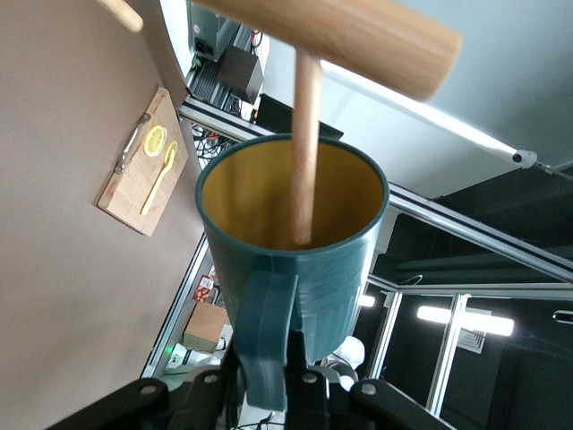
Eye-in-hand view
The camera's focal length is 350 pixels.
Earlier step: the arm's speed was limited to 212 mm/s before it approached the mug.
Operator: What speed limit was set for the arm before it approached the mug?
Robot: The arm's speed was limited to 212 mm/s.
Operator: So how far away from us is the spot at pixel (x=178, y=256) in this picture?
Robot: About 1.454 m.
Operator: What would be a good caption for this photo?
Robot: A robot gripper holds a teal mug near a wooden peg in a workspace with metal framing.
Operator: Which of the spot at pixel (x=34, y=317) and the spot at pixel (x=151, y=153) is at the greater distance from the camera?
Robot: The spot at pixel (x=151, y=153).
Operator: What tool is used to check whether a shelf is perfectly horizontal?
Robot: A spirit level
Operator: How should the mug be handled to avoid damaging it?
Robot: Grip it firmly but gently and set it down slowly, as it could chip or crack if knocked.
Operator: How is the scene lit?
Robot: Bright white tube lights light the scene, and some of them look washed out.
Operator: From the camera's point of view, is the peg at (x=304, y=148) or the spot at pixel (x=112, y=238) farther away?
Robot: The spot at pixel (x=112, y=238).
